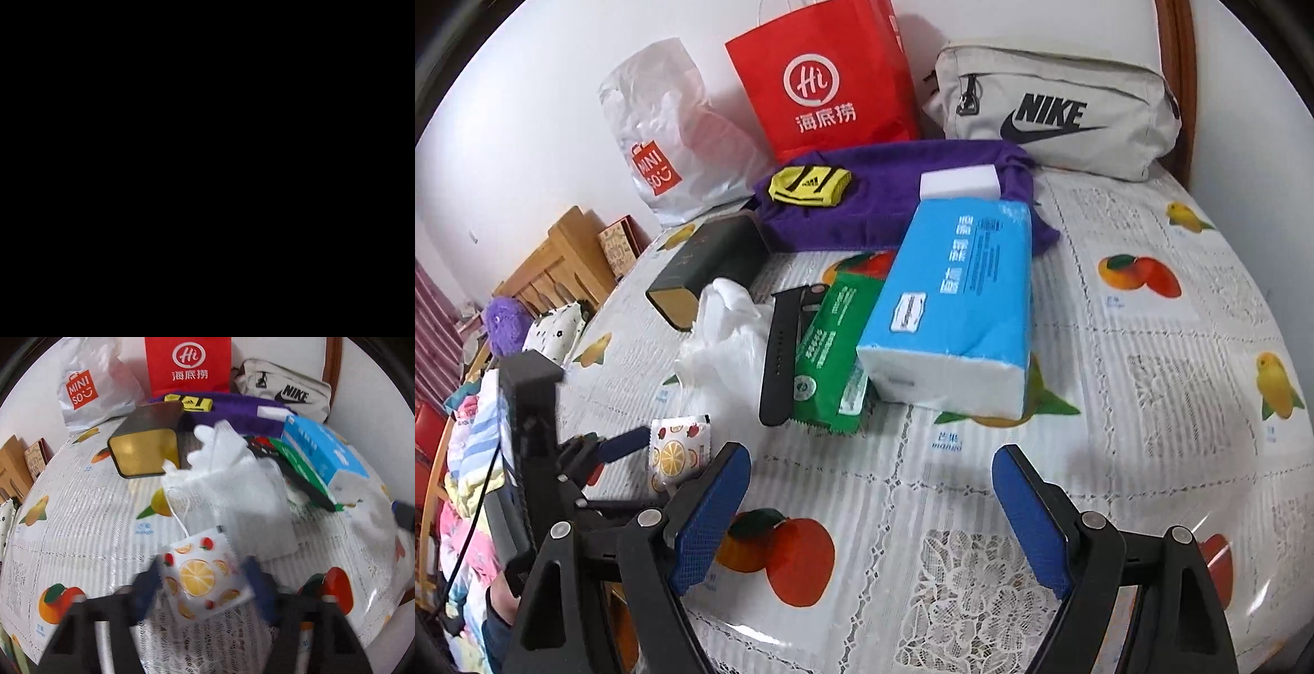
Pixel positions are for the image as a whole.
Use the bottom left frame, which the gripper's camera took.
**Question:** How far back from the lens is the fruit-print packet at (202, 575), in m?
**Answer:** ~0.102 metres

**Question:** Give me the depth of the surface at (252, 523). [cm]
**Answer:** ~14.4 centimetres

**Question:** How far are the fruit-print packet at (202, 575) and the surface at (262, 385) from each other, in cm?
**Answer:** ~50.5 centimetres

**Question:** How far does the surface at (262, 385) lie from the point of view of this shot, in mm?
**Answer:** ~354 millimetres

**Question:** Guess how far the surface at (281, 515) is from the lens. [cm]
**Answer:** ~14.6 centimetres

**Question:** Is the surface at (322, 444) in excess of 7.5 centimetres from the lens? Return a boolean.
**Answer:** True

